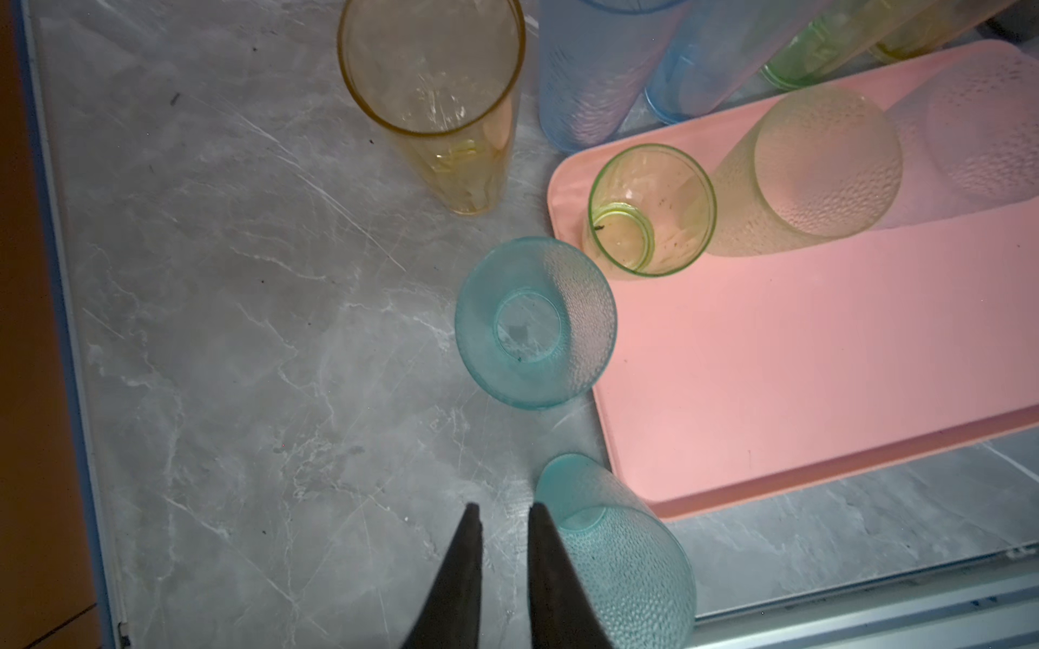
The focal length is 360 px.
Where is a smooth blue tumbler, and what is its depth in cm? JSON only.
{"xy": [536, 312], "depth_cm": 29.0}
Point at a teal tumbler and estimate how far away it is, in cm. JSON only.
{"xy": [625, 553], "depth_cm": 17.1}
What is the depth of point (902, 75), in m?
0.285
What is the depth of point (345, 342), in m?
0.293
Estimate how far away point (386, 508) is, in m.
0.286
